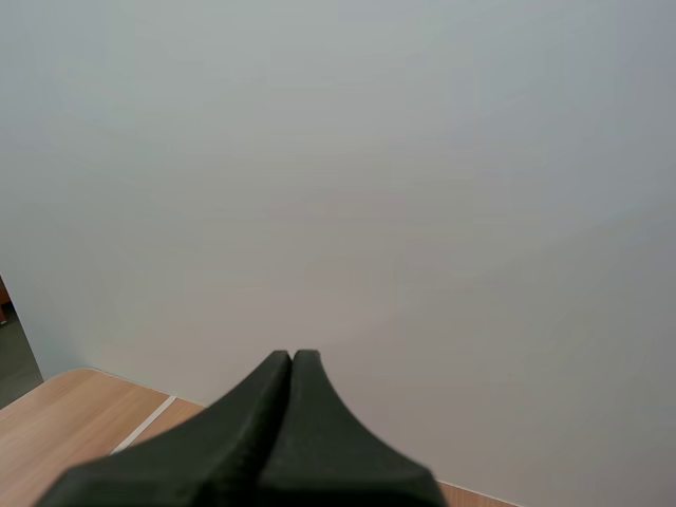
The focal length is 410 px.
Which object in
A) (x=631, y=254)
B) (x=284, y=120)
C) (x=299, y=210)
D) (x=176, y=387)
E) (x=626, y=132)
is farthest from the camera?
(x=176, y=387)

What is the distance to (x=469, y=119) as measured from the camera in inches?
13.55

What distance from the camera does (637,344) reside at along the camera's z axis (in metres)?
0.369

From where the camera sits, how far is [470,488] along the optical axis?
0.509 metres

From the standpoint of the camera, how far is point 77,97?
485 millimetres

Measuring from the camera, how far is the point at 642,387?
383 millimetres

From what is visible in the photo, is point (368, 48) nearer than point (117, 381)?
Yes

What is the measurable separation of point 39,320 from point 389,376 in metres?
0.626

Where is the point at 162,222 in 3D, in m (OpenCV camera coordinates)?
(-0.225, -0.045, 0.515)

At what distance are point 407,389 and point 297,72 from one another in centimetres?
36.4

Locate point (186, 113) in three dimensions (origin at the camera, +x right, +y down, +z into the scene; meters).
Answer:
(-0.166, -0.156, 0.440)

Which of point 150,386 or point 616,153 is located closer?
point 616,153

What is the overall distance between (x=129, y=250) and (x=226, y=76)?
28.8cm

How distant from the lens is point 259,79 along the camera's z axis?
1.300ft

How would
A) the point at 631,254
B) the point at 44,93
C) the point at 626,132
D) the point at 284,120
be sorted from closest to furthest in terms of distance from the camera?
the point at 626,132 → the point at 631,254 → the point at 284,120 → the point at 44,93

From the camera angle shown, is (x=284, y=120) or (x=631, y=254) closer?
(x=631, y=254)

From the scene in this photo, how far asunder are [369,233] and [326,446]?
0.361 metres

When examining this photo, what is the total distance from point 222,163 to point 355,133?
0.518 ft

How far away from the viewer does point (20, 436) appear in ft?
1.862

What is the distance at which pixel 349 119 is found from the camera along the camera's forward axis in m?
0.380

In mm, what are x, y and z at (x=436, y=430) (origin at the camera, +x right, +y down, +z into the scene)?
(116, 209, 492)

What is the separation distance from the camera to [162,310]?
1.911 feet

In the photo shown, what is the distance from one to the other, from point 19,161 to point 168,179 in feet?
0.850
